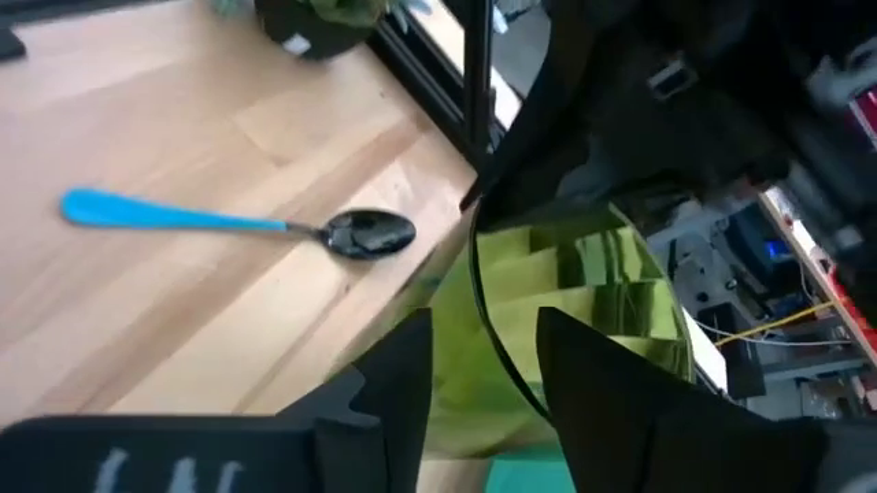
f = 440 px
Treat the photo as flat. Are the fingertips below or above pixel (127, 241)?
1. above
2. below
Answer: 2. below
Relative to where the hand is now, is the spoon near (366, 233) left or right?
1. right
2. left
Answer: 2. left
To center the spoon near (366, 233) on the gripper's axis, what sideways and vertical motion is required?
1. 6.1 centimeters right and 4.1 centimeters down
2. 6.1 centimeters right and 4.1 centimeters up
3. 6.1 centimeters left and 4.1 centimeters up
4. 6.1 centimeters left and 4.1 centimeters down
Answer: 4. 6.1 centimeters left and 4.1 centimeters down
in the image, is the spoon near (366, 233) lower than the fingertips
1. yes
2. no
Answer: 2. no
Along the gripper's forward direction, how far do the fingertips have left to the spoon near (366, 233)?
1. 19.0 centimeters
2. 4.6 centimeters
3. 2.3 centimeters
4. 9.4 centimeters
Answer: 1. 19.0 centimeters
